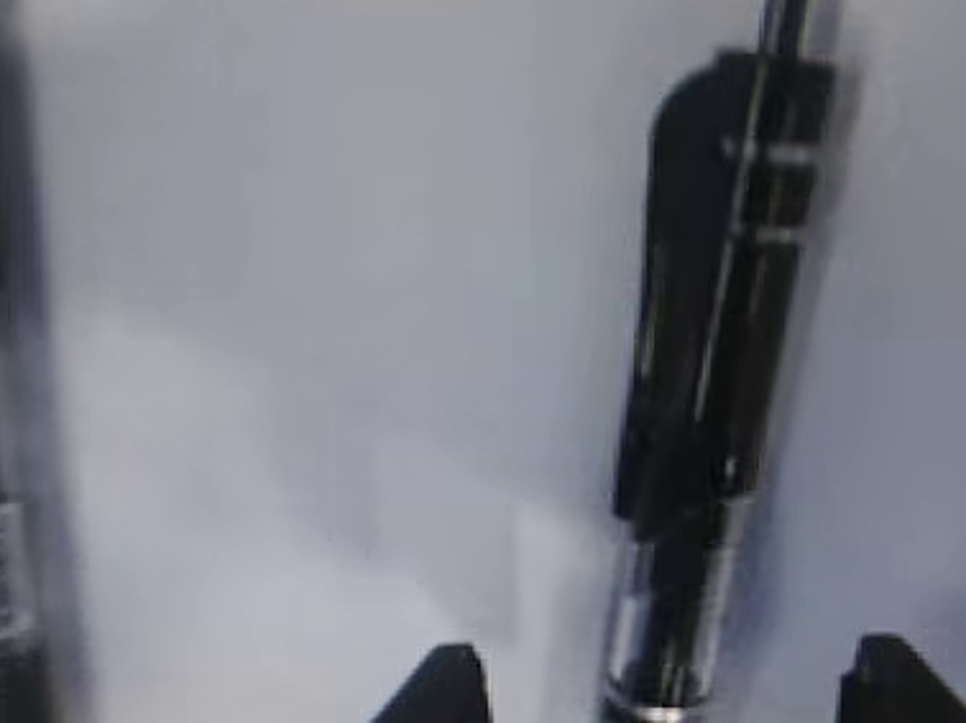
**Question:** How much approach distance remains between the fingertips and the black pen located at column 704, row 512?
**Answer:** 8 mm

